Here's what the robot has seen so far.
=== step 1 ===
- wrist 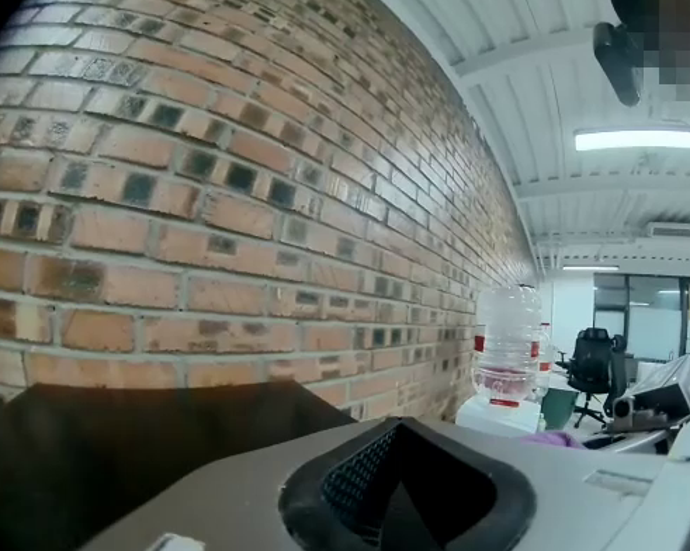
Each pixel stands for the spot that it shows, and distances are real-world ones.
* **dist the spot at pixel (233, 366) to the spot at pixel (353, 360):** 24.0 centimeters
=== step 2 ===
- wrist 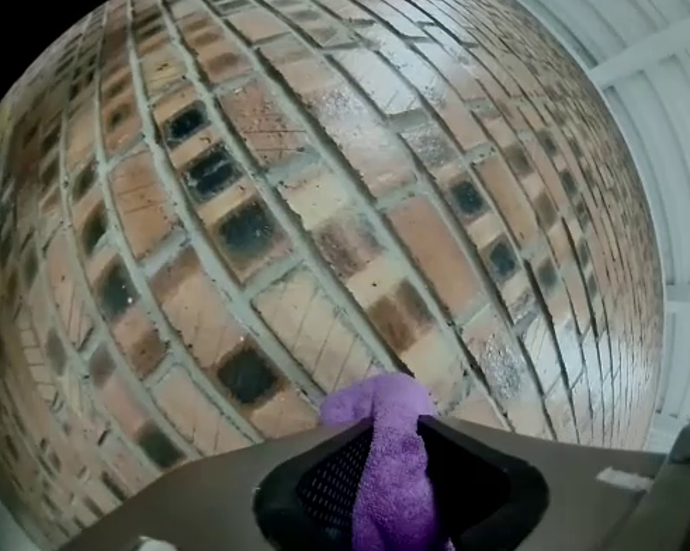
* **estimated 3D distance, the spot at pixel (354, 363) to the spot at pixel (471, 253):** 14.5 centimeters
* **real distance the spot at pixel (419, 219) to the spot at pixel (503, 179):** 13.2 centimeters
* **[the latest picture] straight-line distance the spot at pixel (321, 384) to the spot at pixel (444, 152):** 24.1 centimeters
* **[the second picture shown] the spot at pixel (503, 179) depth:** 19.3 centimeters
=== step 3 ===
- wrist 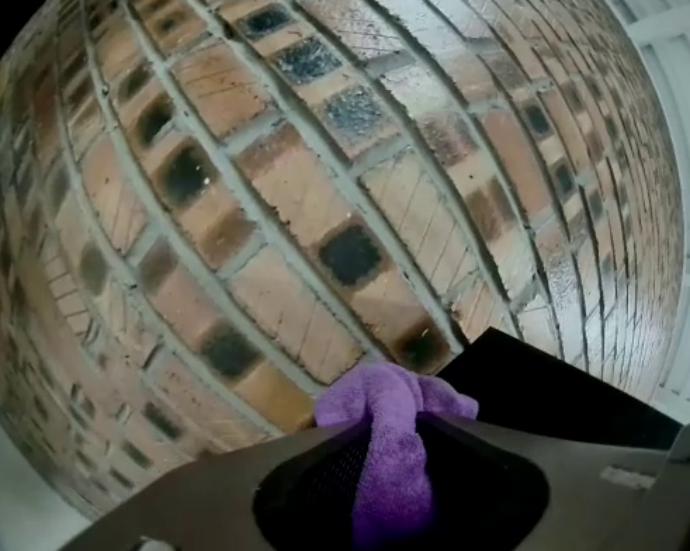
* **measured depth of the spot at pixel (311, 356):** 16.0 centimeters
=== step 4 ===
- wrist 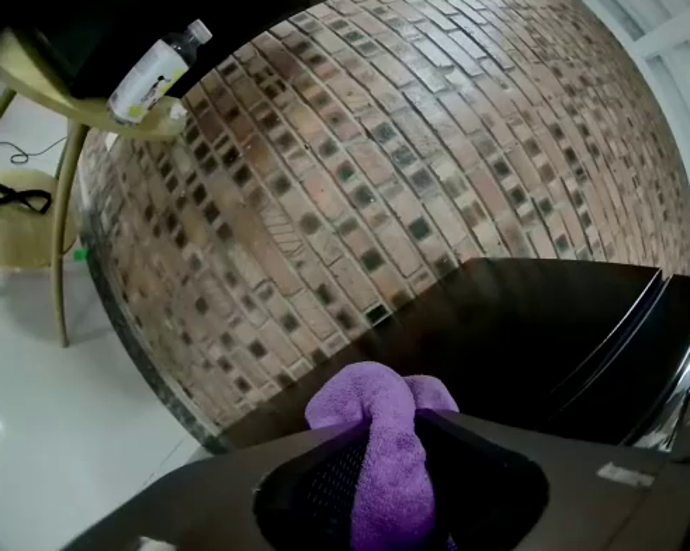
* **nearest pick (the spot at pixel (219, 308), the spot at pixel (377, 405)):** the spot at pixel (377, 405)
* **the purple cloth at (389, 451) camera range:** 7.2 centimeters
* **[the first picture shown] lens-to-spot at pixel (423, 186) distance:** 64.1 centimeters
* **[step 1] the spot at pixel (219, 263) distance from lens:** 30.6 centimeters
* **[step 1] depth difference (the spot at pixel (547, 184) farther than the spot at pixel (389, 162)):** 119.0 centimeters
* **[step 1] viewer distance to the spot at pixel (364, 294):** 47.1 centimeters
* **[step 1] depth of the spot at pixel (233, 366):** 30.3 centimeters
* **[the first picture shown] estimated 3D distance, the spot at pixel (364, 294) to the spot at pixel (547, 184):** 284.6 centimeters
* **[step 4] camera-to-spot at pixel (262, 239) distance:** 48.9 centimeters
